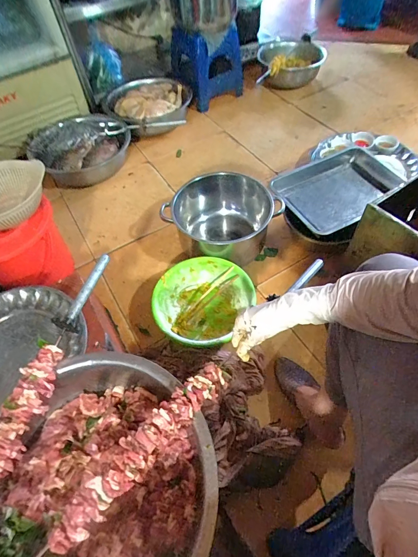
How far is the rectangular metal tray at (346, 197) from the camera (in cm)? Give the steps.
Edge pixels: (293, 213), (392, 170)
Real size ≈ 36.5 cm
Apparent size = √((392 − 293)² + (213 − 170)²) = 108 px
Focal length ≈ 320 px
Depth = focal length × real size ÷ apparent size = 320 × 36.5 ÷ 108 = 108.1 cm
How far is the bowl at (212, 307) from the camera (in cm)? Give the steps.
Edge pixels: (150, 302), (256, 302)
Real size ≈ 31.0 cm
Apparent size = 256 − 150 = 106 px
Depth = focal length × real size ÷ apparent size = 320 × 31.0 ÷ 106 = 93.6 cm
